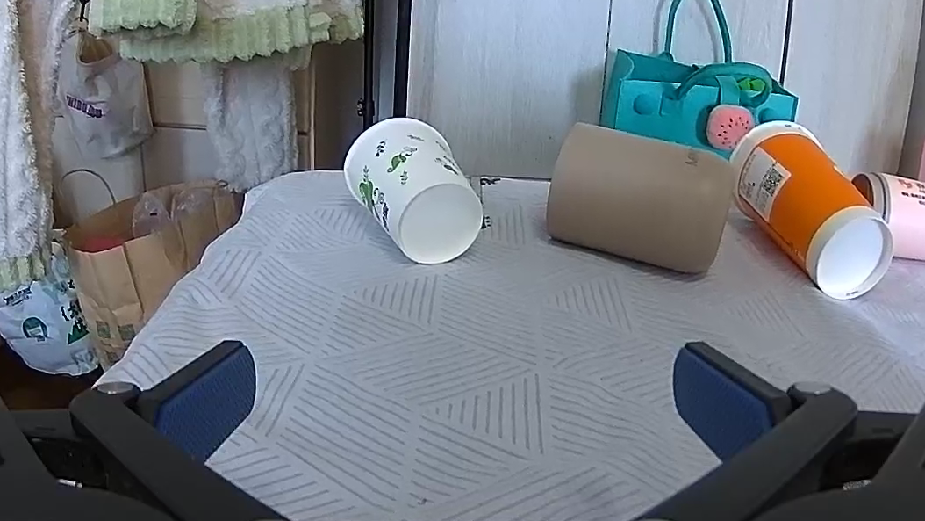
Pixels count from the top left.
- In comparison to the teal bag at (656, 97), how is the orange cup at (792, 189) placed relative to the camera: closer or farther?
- closer
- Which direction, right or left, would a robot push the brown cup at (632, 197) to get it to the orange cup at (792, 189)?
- right
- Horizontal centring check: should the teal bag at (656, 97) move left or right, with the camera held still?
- left
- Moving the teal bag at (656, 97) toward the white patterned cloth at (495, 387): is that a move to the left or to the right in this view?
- left
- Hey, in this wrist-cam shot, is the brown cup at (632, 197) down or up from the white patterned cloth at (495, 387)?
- up
